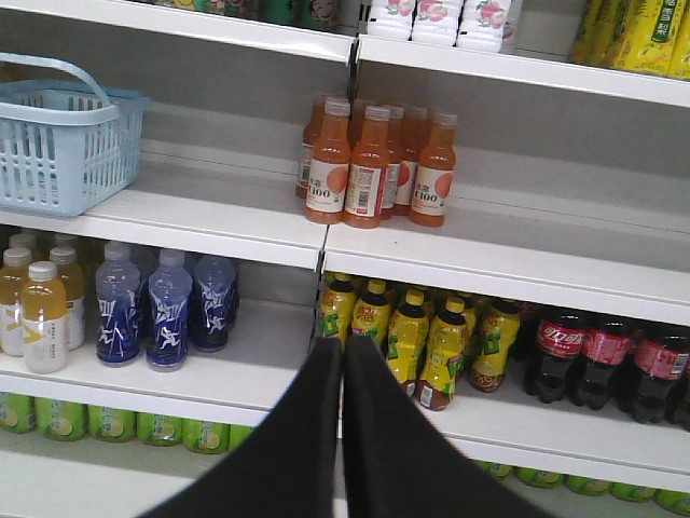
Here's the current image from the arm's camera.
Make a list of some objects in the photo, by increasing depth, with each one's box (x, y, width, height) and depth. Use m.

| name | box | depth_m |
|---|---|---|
| light blue plastic basket | [0, 53, 150, 163] | 0.714 |
| yellow package | [606, 0, 80, 76] | 0.750 |
| yellow bottle | [20, 261, 48, 112] | 0.850 |
| orange bottle | [344, 106, 46, 123] | 0.859 |
| orange bottle | [304, 97, 47, 127] | 0.862 |
| yellow bottle | [50, 246, 35, 105] | 0.901 |
| orange bottle | [381, 105, 23, 115] | 0.905 |
| orange bottle | [410, 112, 47, 115] | 0.930 |
| dark cola bottle | [619, 324, 71, 99] | 0.949 |
| orange bottle | [394, 106, 34, 110] | 0.956 |
| dark cola bottle | [569, 314, 65, 96] | 0.959 |
| dark cola bottle | [525, 308, 64, 96] | 0.964 |
| orange bottle | [295, 93, 32, 106] | 0.972 |
| green can | [36, 397, 51, 44] | 1.073 |
| green can | [88, 406, 48, 36] | 1.091 |
| green can | [183, 419, 47, 35] | 1.100 |
| green can | [137, 413, 46, 33] | 1.101 |

